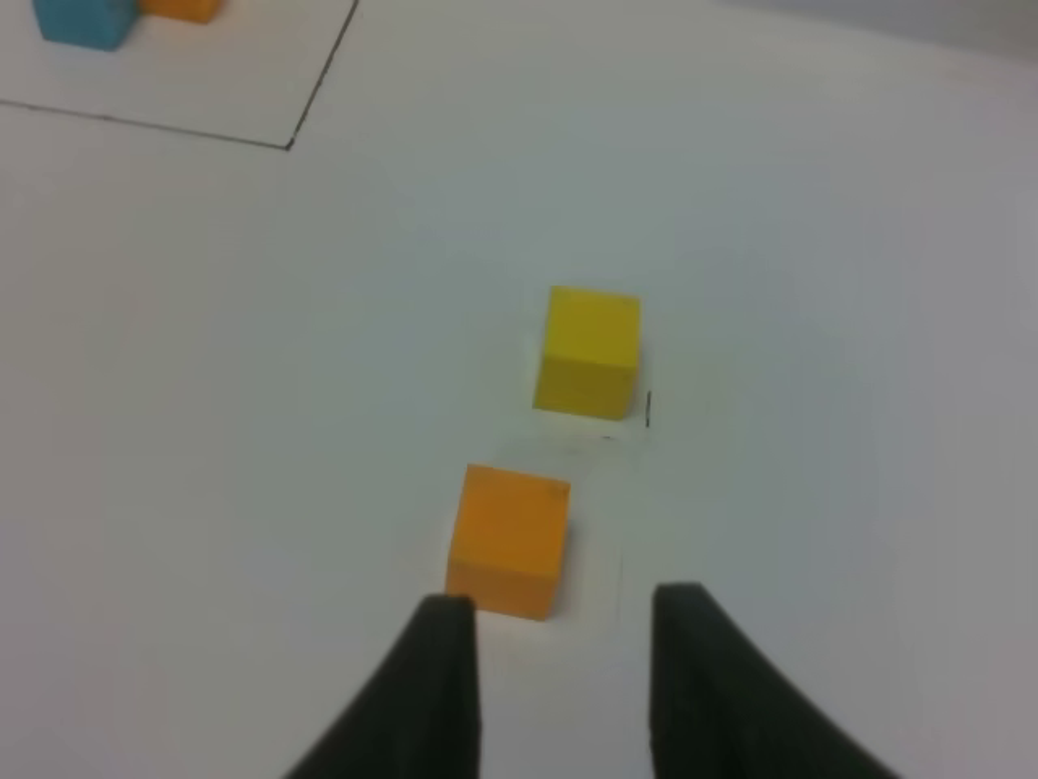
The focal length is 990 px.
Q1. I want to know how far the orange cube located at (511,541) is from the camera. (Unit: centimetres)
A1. 35.3 centimeters

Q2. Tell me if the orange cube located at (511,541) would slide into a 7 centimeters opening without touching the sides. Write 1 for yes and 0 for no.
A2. 1

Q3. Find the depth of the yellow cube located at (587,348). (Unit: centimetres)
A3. 41.1 centimeters

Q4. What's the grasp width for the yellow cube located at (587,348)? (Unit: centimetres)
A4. 4.0 centimeters

